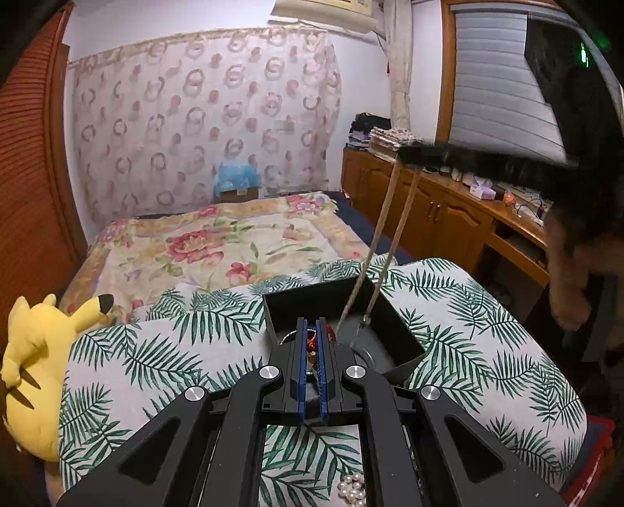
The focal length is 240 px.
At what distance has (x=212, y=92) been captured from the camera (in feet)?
4.498

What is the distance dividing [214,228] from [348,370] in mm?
1141

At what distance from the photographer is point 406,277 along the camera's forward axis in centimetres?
38.4

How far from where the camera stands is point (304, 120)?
175.8cm

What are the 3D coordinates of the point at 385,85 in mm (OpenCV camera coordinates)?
(705, -1726, 1744)

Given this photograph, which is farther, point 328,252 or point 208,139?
point 208,139

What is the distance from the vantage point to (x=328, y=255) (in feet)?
3.098

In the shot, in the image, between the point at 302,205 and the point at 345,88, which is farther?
the point at 345,88

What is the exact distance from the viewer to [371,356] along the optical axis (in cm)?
25.6

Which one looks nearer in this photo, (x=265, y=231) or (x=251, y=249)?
(x=251, y=249)

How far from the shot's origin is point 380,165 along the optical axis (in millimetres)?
1672

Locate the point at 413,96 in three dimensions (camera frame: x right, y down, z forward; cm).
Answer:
(88.4, -146.3, 156.3)

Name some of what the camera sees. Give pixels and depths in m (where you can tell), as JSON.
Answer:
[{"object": "yellow plush toy", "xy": [43, 351]}, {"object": "beaded strand", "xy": [381, 222]}, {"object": "black open jewelry box", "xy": [386, 312], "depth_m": 0.256}]

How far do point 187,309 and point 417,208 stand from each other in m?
1.423

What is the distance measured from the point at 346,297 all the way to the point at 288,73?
78.80 inches

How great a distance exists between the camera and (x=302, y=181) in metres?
2.050

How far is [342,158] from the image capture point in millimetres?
2115

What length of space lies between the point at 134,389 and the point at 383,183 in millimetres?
1839
